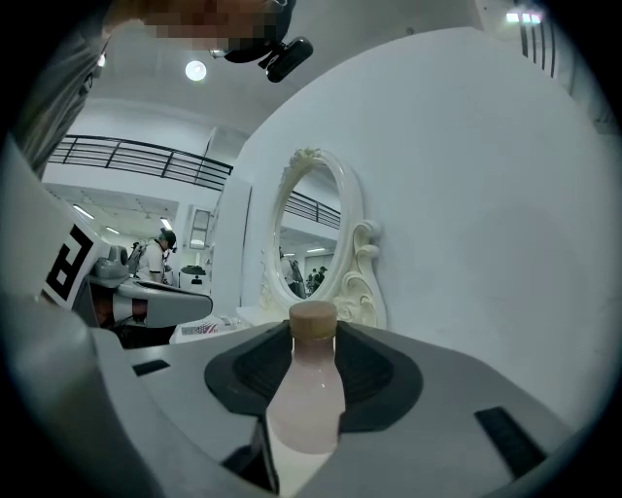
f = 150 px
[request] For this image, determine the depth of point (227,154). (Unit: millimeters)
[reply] About 3733 millimetres
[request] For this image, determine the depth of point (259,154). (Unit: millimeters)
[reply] About 1457 millimetres
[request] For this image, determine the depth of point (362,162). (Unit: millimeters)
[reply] About 423 millimetres
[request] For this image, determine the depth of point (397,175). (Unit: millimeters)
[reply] About 333 millimetres
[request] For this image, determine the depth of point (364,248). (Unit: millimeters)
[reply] About 337 millimetres
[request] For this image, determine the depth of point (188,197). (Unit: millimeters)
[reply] About 2661 millimetres
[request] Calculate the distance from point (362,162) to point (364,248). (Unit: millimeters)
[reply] About 293 millimetres
